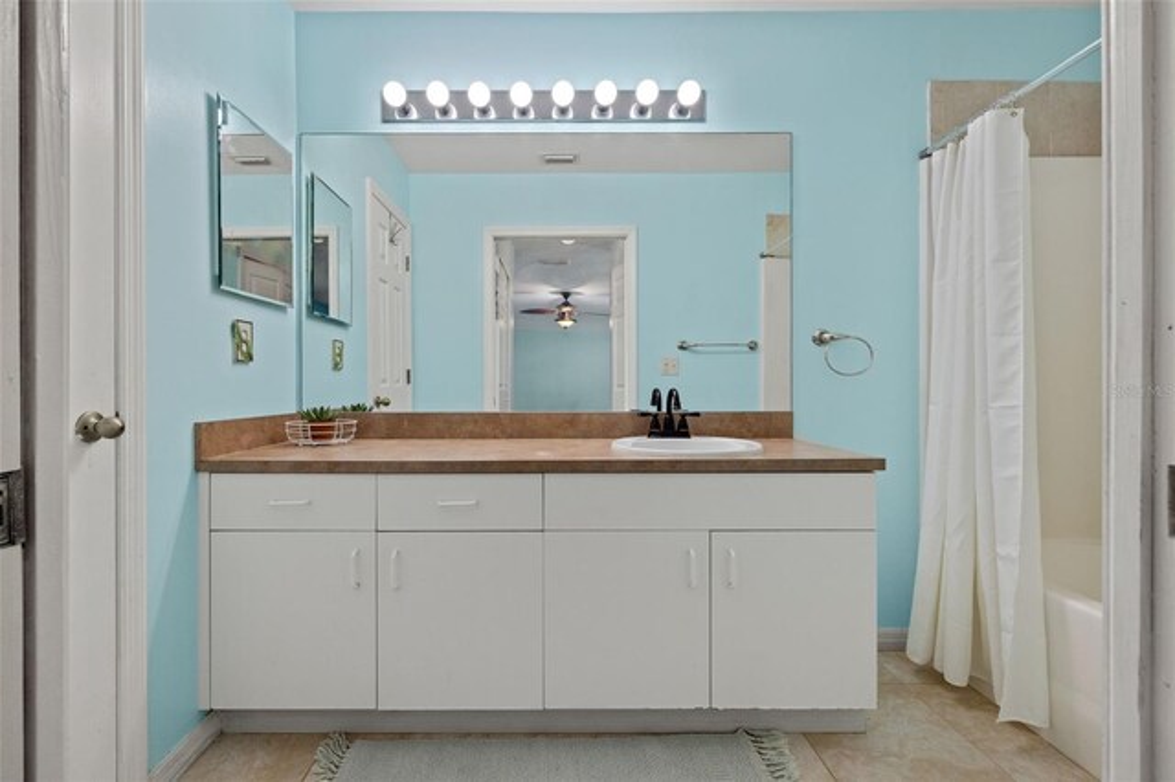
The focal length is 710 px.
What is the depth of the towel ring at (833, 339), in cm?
256.8
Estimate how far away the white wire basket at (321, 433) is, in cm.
230.4
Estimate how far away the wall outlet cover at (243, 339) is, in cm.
211.9
